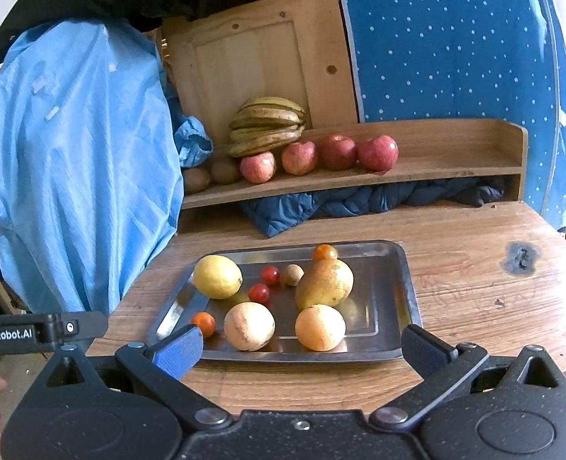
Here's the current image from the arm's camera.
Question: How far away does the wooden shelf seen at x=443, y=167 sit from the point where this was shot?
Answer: 47.4 cm

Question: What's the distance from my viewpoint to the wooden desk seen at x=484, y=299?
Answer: 28.7 cm

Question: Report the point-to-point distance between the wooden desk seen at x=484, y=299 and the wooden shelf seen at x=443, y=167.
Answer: 26.9 cm

